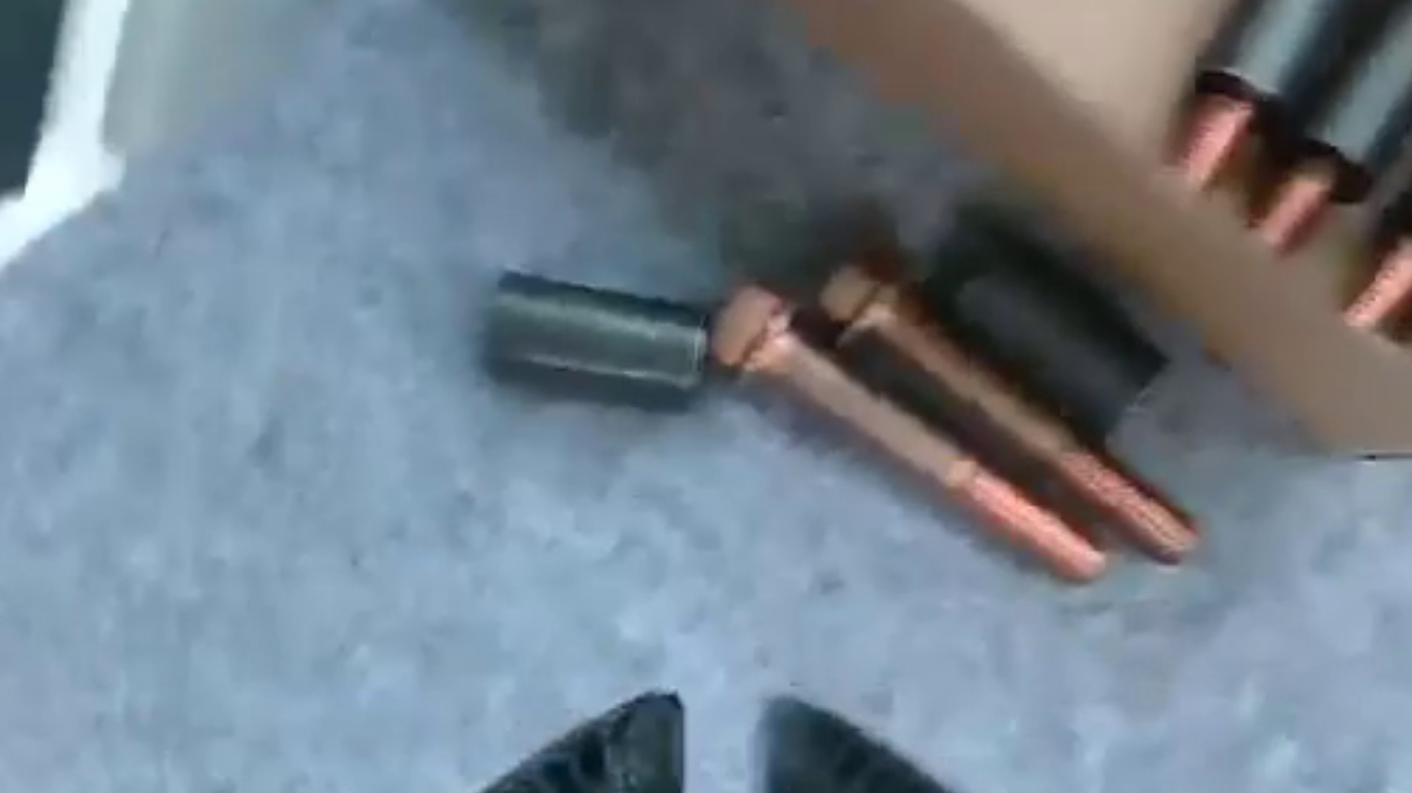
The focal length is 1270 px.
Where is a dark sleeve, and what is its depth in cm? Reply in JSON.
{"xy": [597, 336], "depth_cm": 21.0}
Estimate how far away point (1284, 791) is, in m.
0.222
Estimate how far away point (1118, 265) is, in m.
0.218
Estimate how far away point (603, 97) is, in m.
0.226
